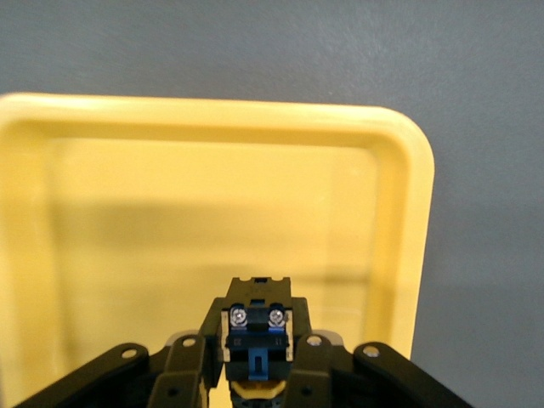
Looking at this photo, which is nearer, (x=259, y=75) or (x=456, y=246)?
(x=259, y=75)

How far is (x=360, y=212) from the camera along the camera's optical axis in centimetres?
22.2

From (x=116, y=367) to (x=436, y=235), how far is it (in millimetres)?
208

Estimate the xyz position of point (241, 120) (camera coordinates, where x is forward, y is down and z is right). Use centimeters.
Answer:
(18.8, -4.9, -1.9)

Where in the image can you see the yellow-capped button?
(257,340)

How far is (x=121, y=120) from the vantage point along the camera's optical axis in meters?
0.189

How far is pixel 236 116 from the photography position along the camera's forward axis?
0.617 ft

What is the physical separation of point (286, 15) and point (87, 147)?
0.152 metres

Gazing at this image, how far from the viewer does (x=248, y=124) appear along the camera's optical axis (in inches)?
7.47

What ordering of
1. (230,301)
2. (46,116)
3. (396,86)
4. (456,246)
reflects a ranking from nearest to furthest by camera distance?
(230,301)
(46,116)
(396,86)
(456,246)

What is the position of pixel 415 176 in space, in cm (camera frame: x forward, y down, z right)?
(19.1, -1.7, 8.2)

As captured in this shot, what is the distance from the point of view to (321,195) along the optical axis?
220mm

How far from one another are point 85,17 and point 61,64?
0.106 feet

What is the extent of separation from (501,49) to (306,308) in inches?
7.93

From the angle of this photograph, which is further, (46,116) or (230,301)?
(46,116)

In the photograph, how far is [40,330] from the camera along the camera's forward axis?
0.717 feet

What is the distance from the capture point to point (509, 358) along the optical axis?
0.813ft

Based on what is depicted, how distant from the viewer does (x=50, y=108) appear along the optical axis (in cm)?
18.5
